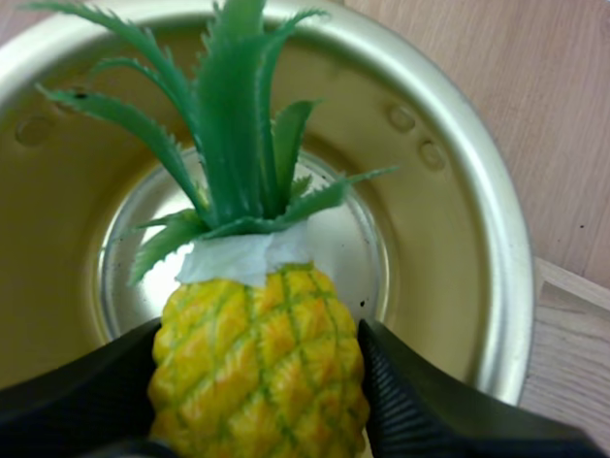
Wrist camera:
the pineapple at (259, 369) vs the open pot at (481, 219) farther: open pot
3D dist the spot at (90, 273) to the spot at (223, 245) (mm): 86
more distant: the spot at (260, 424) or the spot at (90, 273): spot at (90, 273)
